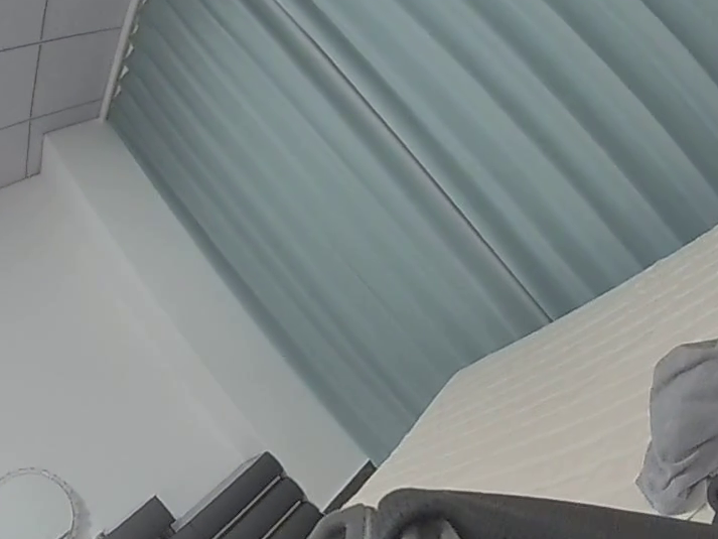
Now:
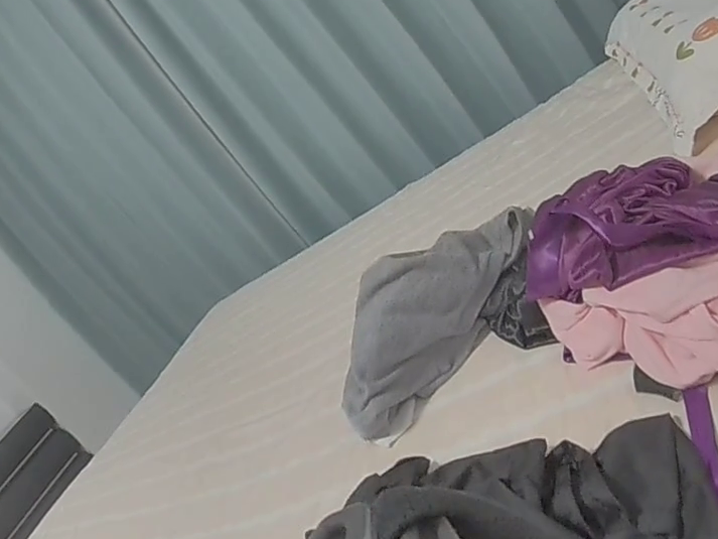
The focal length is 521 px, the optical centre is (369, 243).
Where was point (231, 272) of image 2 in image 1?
[467, 340]
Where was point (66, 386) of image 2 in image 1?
[295, 438]
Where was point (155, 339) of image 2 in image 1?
[383, 400]
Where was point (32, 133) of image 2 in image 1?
[279, 206]
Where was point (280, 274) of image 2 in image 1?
[527, 347]
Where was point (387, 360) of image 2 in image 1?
[686, 443]
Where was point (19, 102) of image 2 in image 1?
[268, 178]
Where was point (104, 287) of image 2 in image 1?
[340, 349]
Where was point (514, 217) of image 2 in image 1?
out of view
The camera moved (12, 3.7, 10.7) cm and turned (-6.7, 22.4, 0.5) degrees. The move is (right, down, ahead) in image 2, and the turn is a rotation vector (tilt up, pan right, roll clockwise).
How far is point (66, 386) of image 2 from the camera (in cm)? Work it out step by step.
In image 1: (295, 438)
Lens distortion: too large to triangulate
Estimated depth ≈ 252.6 cm
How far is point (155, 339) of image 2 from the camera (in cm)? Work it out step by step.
In image 1: (383, 400)
Lens distortion: too large to triangulate
Estimated depth ≈ 253.3 cm
